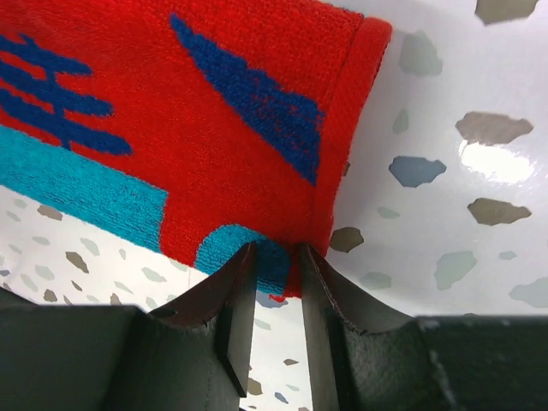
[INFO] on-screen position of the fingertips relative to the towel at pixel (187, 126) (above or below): below
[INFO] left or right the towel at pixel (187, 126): left
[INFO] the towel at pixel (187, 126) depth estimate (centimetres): 13.3
